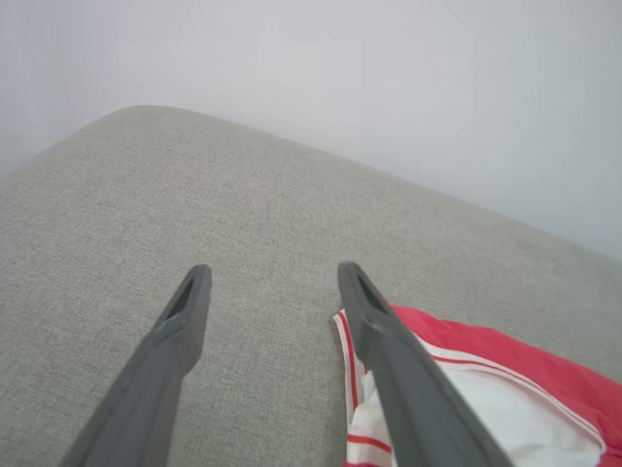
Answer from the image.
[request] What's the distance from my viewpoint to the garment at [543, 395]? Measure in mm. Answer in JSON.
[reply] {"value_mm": 212}
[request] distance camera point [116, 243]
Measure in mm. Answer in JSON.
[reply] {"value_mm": 233}
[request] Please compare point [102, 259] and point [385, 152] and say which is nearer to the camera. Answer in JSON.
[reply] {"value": "point [102, 259]"}
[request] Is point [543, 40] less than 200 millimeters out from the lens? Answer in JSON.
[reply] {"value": false}
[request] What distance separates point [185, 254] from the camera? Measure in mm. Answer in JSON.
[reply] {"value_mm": 242}
